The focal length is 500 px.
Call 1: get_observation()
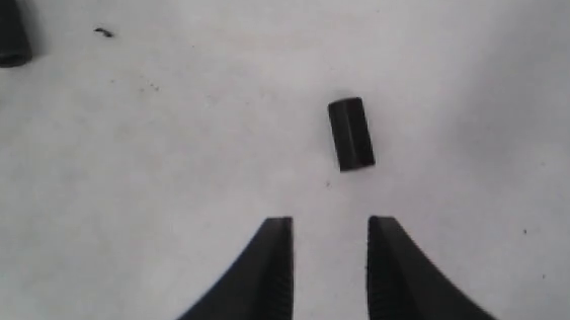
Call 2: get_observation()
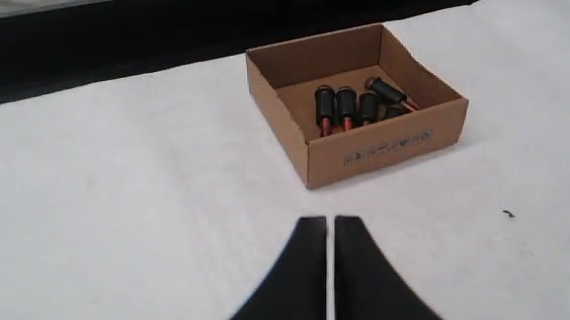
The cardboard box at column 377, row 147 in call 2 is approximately 15 centimeters in width.
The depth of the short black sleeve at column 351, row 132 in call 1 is 24 centimeters.
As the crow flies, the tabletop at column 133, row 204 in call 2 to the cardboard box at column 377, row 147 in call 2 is 19 centimeters.
